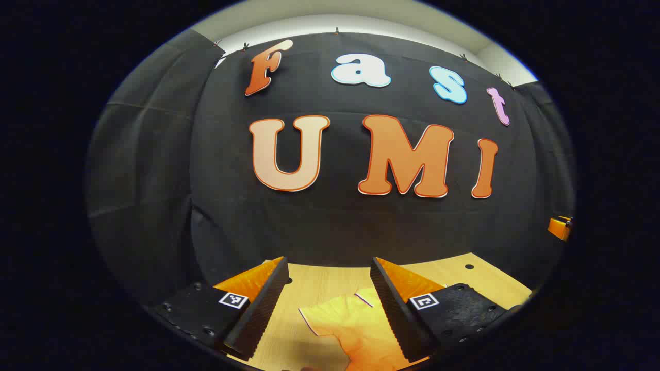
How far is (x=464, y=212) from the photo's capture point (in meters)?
0.54

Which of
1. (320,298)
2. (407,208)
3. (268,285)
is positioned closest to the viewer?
(268,285)

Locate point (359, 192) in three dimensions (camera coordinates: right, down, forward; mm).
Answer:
(107, 16, 582)

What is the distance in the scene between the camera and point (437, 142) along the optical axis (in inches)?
19.91

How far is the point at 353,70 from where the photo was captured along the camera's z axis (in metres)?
0.51

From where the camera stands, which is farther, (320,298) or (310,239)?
(310,239)

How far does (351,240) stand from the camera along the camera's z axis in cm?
61.7

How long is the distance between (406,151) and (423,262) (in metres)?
0.56

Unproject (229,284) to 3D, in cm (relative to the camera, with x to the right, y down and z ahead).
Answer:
(-6.9, 7.4, 7.9)

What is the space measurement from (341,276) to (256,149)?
68.5cm

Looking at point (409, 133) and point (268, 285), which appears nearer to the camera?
point (268, 285)

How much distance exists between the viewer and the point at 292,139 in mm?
595

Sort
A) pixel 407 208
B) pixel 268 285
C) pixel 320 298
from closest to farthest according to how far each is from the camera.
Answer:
pixel 268 285 < pixel 320 298 < pixel 407 208

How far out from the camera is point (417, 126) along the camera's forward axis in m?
0.51

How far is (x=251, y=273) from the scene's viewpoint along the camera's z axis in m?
0.10

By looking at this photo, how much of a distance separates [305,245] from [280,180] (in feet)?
1.04

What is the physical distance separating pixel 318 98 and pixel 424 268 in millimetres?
939

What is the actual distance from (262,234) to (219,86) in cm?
91.9

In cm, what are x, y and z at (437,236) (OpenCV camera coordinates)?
(46.5, 23.3, 57.3)

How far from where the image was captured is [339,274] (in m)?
0.59

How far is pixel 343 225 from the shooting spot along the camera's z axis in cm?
61.0

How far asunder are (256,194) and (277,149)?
0.737 feet

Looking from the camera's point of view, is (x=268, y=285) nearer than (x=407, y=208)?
Yes
